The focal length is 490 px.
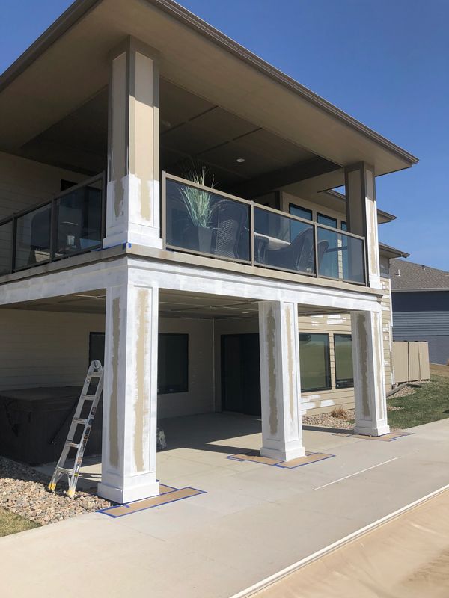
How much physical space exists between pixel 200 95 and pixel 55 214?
3001 millimetres

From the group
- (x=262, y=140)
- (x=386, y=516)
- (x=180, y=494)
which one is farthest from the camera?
(x=262, y=140)

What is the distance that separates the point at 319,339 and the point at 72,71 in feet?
31.4

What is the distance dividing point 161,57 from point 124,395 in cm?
467

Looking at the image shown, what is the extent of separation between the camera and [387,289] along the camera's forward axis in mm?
19484

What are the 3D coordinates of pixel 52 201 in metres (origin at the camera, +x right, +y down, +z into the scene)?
(-2.64, -1.50, 7.55)

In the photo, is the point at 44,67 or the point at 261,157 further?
the point at 261,157

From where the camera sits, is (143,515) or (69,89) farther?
(69,89)

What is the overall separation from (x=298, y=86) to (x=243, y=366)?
7486 mm

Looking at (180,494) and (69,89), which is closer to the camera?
(180,494)

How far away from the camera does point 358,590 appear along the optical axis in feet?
12.2

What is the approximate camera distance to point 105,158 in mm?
10430

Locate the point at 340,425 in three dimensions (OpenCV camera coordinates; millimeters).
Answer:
(2863, 3141, 12180)

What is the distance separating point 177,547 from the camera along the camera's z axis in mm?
4496

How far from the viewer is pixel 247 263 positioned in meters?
7.77

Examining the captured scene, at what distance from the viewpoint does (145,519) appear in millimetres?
5258

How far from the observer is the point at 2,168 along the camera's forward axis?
9844 mm

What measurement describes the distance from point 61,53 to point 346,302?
6.57 m

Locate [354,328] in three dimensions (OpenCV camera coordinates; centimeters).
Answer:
(281, 64, 1066)

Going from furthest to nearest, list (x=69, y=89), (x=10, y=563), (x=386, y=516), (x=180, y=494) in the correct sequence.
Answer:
(x=69, y=89)
(x=180, y=494)
(x=386, y=516)
(x=10, y=563)

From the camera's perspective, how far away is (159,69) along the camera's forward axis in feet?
22.5

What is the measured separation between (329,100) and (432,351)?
27.8 metres

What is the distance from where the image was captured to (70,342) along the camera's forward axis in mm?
10352
